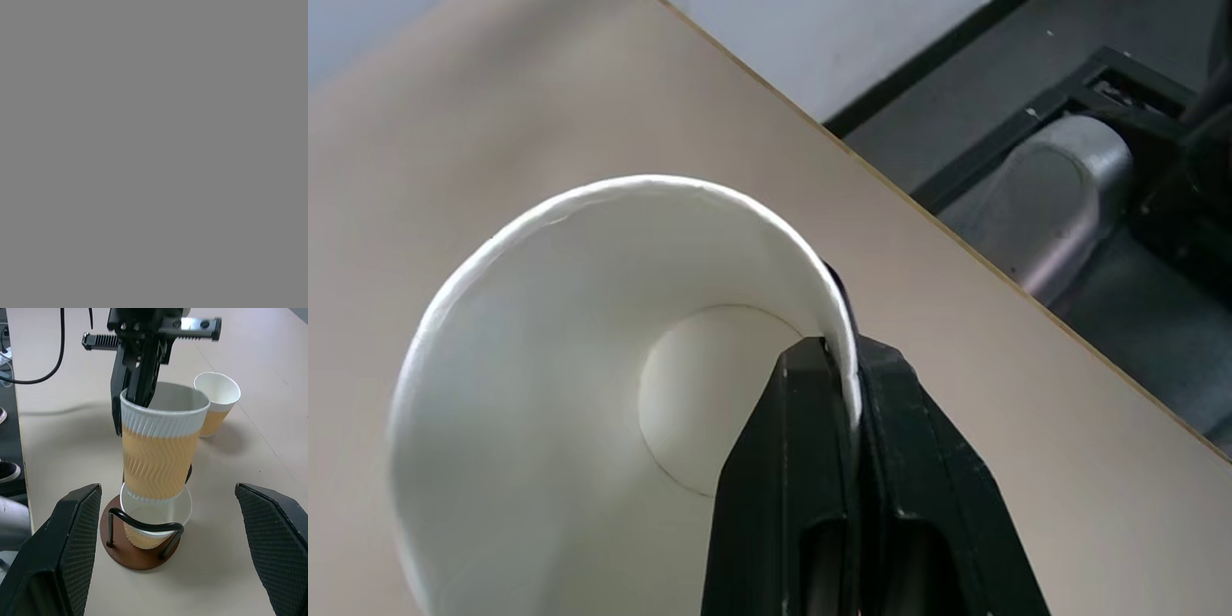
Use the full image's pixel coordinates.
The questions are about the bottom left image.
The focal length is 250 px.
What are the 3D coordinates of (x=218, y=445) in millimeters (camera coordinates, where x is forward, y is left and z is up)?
(434, -109, 28)

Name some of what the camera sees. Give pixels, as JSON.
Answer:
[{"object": "loose cup", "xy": [216, 402]}, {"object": "wire cup holder", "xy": [143, 548]}]

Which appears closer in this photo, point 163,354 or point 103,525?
point 163,354

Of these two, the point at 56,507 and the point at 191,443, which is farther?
the point at 191,443

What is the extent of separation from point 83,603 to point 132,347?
178mm

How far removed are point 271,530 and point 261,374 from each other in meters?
0.57

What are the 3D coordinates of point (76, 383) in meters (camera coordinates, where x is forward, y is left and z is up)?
(0.461, 0.143, 0.145)

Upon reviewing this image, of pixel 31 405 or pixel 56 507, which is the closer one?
pixel 56 507

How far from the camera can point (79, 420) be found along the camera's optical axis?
1.365 ft

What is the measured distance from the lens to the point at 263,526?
8.4cm

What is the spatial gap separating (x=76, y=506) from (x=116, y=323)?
154 millimetres

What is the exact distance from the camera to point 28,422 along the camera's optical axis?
399 mm

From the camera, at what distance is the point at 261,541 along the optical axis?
84 mm

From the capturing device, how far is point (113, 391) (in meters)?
0.20

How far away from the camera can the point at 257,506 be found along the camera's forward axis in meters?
0.09

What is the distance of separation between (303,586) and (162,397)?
7.18 inches

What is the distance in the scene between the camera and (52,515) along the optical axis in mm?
73

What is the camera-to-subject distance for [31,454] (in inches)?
14.43
